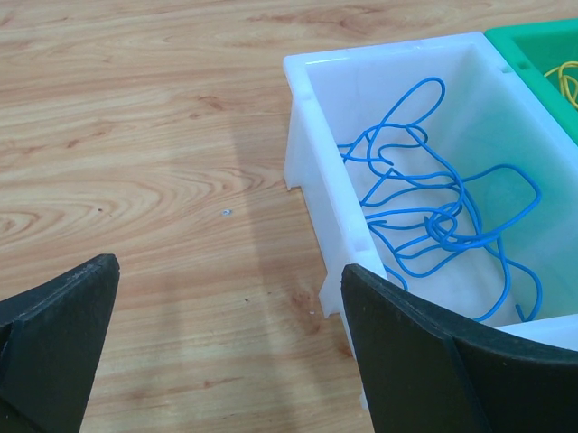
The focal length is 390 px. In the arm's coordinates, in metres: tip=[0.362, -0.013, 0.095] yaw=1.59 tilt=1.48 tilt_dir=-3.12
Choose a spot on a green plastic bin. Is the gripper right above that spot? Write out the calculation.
Green plastic bin: at (539, 45)
Where the gripper would land: (239, 337)
Gap right in the image: about 0.181 m
Gap up in the image: about 0.149 m
Image right, in the arm's axes = (cos(yaw), sin(yaw)) = (cos(1.59), sin(1.59)) = (-0.019, 1.000)
Image up, in the arm's axes = (-sin(yaw), cos(yaw)) = (-1.000, -0.019)
Move = gap right * image right + gap up * image up = 0.181 * (-0.019, 1.000) + 0.149 * (-1.000, -0.019) = (-0.152, 0.178) m
Goal = tip + move = (0.362, -0.013) + (-0.152, 0.178) = (0.210, 0.165) m
Distance to move = sqrt((-0.152)^2 + 0.178^2) = 0.234 m
Lined up (within 0.02 m)? 0.234 >= 0.02, so no
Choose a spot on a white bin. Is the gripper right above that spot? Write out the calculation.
White bin: at (491, 126)
Where the gripper would land: (239, 337)
Gap right in the image: about 0.144 m
Gap up in the image: about 0.099 m
Image right, in the arm's axes = (cos(yaw), sin(yaw)) = (cos(1.59), sin(1.59)) = (-0.019, 1.000)
Image up, in the arm's axes = (-sin(yaw), cos(yaw)) = (-1.000, -0.019)
Move = gap right * image right + gap up * image up = 0.144 * (-0.019, 1.000) + 0.099 * (-1.000, -0.019) = (-0.102, 0.142) m
Goal = tip + move = (0.362, -0.013) + (-0.102, 0.142) = (0.260, 0.129) m
Distance to move = sqrt((-0.102)^2 + 0.142^2) = 0.175 m
Lined up (within 0.02 m)? 0.175 >= 0.02, so no
